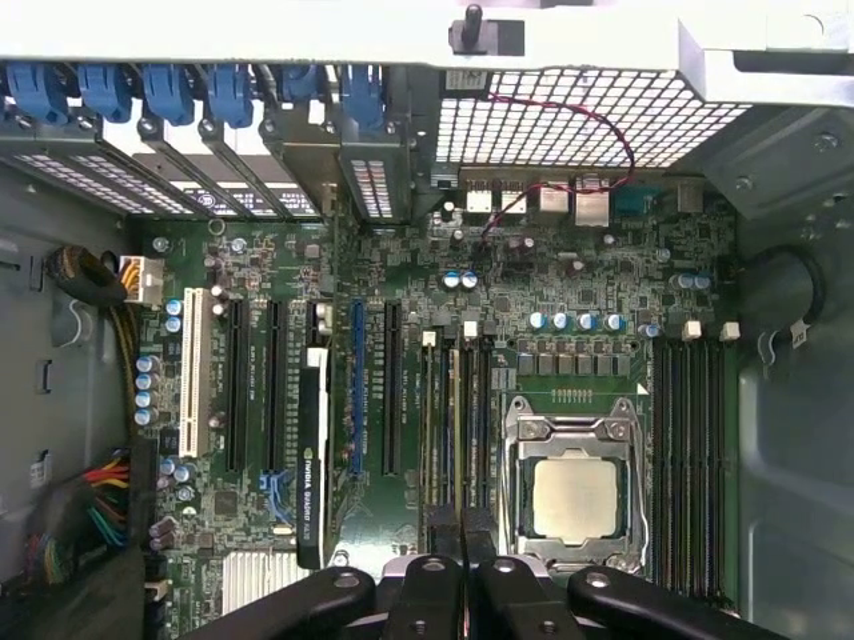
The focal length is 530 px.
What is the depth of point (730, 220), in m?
0.288
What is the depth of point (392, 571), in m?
0.116
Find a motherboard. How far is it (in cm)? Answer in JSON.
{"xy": [330, 452], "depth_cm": 20.9}
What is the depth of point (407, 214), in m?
0.269
